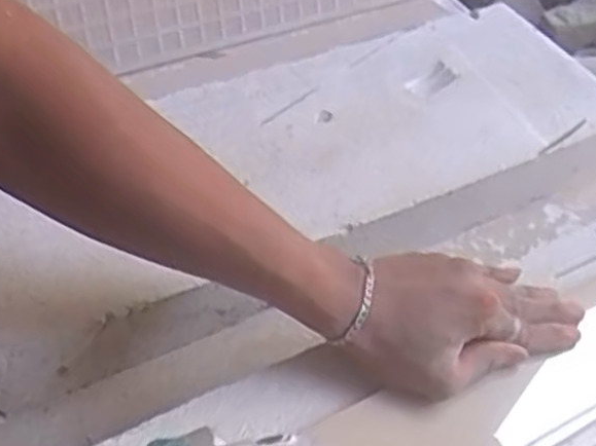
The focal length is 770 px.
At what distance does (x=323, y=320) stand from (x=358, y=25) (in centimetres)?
49.5

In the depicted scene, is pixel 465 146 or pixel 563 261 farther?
pixel 465 146

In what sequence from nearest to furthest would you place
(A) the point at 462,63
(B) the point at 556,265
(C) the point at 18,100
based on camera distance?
1. (C) the point at 18,100
2. (B) the point at 556,265
3. (A) the point at 462,63

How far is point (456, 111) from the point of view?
66.3 cm

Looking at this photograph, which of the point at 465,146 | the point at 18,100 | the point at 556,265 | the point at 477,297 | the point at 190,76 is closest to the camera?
the point at 18,100

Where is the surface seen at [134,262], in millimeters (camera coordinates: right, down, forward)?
(-111, 27, 521)

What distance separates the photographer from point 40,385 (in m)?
0.512

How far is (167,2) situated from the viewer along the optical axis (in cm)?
75.1

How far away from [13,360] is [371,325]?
224 millimetres

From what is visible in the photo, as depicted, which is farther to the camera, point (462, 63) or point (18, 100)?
point (462, 63)

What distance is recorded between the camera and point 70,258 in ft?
1.718

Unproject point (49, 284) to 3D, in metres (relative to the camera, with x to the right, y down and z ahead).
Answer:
(-0.166, 0.041, 0.509)

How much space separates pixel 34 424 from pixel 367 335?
0.233m

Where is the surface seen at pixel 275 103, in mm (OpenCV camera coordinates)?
(-19, -101, 652)

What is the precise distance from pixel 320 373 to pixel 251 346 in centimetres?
9.6

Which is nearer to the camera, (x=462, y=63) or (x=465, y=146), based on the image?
(x=465, y=146)

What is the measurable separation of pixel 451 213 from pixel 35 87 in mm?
376

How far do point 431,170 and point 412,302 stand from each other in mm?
174

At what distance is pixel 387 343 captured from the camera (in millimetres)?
464

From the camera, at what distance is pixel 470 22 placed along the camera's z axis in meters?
0.755

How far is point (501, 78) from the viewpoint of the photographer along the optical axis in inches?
27.24

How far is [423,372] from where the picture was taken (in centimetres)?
46.3

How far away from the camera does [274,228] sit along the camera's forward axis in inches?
17.41
